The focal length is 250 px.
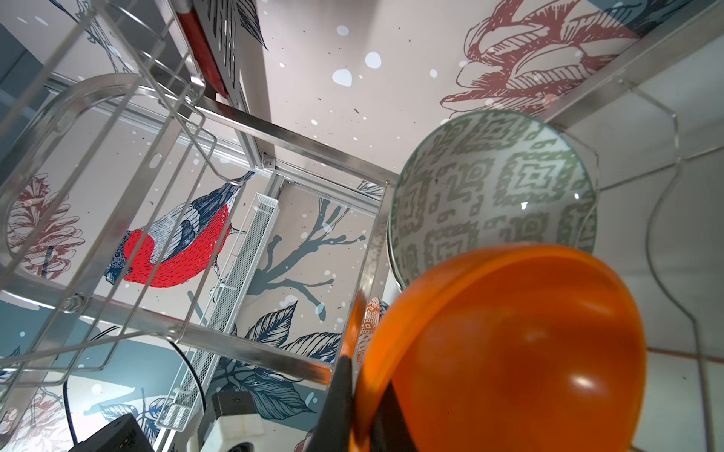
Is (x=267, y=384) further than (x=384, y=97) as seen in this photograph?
Yes

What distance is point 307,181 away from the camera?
69.5 cm

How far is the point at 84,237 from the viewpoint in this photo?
1.936ft

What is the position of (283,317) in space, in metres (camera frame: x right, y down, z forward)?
(-0.195, 0.224, 0.639)

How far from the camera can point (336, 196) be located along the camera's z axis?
2.330ft

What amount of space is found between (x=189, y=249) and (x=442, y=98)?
2.116 feet

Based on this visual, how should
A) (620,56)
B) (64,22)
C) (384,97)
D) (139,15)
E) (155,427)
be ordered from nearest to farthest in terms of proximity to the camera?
(139,15)
(620,56)
(384,97)
(64,22)
(155,427)

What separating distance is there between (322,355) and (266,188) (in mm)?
427

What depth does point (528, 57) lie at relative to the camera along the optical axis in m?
0.276

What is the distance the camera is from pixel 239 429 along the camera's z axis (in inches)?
6.90

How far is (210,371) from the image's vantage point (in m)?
0.547

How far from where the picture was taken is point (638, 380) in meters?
0.101

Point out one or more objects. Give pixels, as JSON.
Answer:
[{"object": "grey-green bowl", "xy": [493, 187]}]

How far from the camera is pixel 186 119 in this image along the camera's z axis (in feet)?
0.666

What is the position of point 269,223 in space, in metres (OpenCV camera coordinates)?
(-0.215, 0.002, 0.594)

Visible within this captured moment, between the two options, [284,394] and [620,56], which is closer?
[620,56]

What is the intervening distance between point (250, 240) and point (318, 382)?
0.504 metres

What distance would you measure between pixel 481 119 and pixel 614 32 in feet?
0.726
